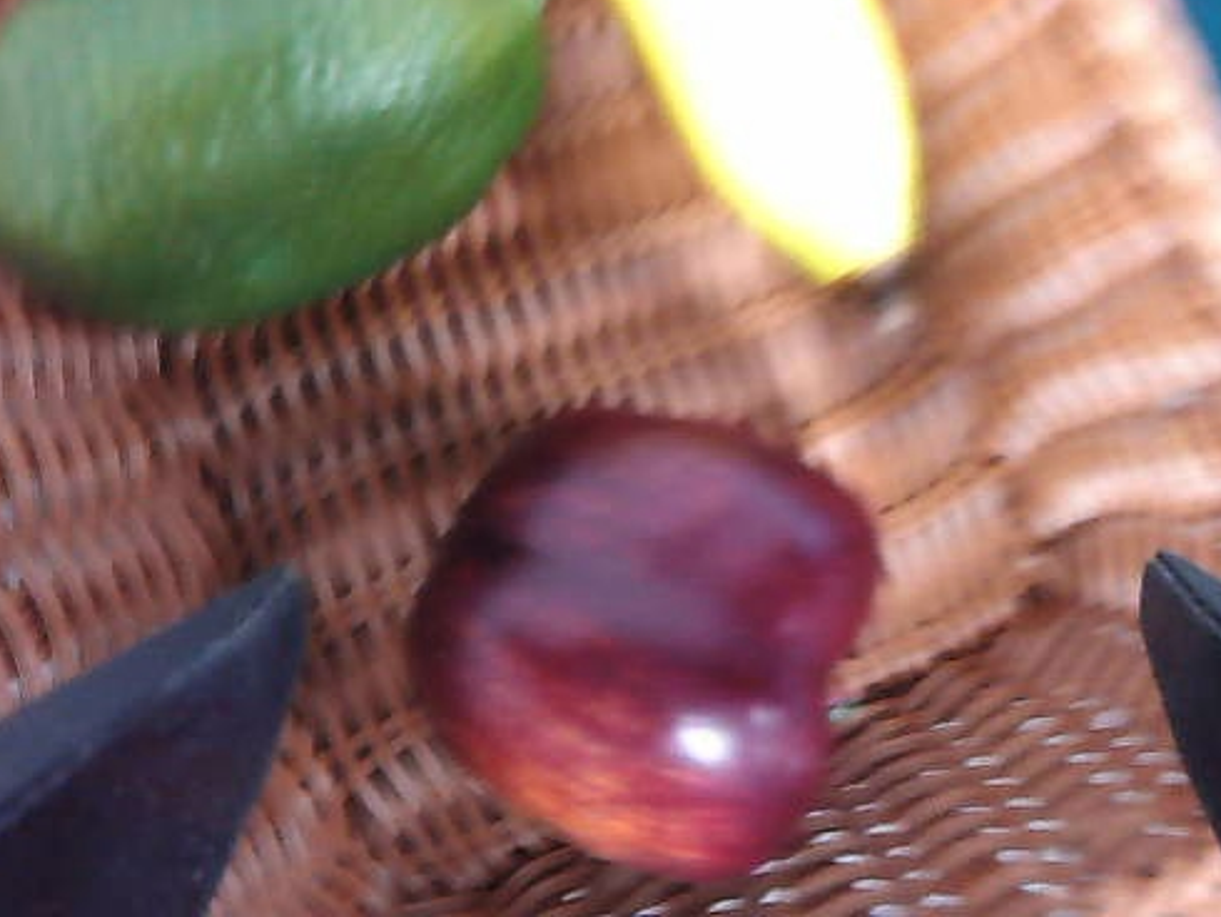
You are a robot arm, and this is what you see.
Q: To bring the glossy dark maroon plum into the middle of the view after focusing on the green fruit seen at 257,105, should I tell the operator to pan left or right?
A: Right
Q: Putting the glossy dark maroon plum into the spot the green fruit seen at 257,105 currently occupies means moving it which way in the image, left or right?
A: Left
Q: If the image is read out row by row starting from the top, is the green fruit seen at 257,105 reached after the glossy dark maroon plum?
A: No
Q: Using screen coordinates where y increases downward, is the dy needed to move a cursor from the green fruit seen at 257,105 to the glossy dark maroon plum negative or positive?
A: Positive
